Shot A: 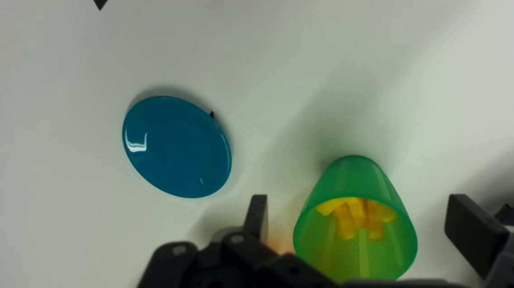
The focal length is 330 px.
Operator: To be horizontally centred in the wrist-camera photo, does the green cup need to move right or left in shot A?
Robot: left
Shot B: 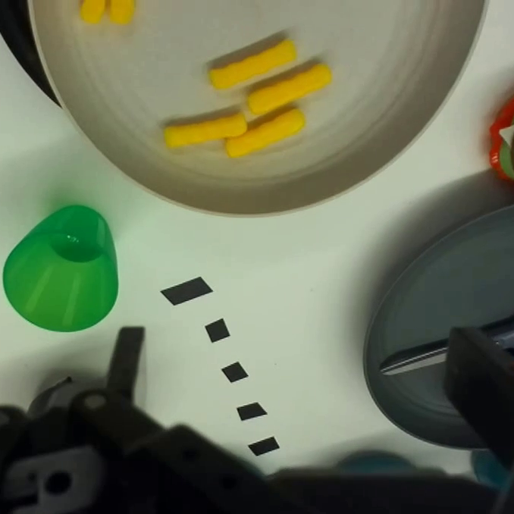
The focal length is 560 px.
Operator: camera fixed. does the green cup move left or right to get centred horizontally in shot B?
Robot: right
